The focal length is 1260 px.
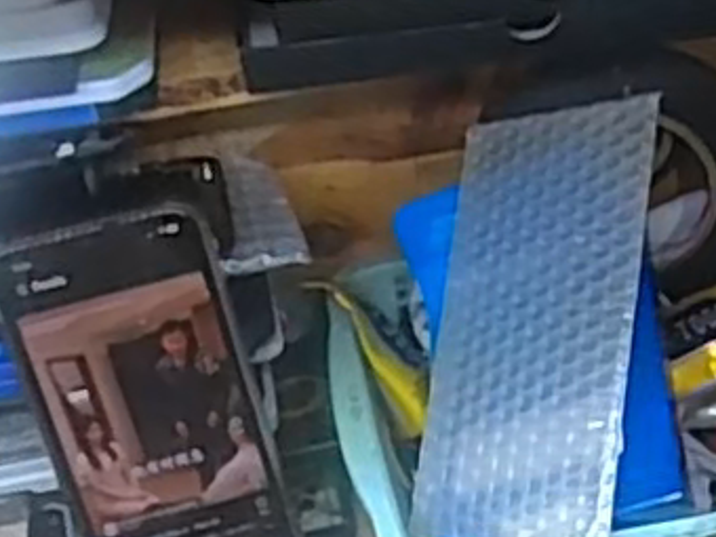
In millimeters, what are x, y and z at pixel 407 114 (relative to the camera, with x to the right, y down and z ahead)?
(22, -64, 540)

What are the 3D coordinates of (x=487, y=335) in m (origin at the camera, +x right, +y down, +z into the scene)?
(0.049, 0.025, 0.476)

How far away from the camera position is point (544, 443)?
0.444 m

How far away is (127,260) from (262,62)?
0.082 metres

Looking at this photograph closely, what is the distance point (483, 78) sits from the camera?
0.535 metres

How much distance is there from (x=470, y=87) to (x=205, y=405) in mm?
177

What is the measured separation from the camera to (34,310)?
0.446 meters

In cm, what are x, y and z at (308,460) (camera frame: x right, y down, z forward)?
(-2.1, 8.4, 55.5)

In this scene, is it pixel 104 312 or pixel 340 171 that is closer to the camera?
pixel 104 312

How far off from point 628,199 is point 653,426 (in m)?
0.083

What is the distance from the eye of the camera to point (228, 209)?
1.600 ft

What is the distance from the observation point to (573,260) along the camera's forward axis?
460 millimetres

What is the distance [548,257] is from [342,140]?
12.0 cm

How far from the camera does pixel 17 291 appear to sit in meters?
0.445

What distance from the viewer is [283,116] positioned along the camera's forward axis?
53.5cm

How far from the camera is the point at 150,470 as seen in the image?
0.468 meters

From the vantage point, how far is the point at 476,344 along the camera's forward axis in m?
0.478

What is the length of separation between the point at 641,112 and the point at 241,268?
156 mm

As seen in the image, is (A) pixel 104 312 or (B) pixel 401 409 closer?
(A) pixel 104 312

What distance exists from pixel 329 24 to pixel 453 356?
0.136 m
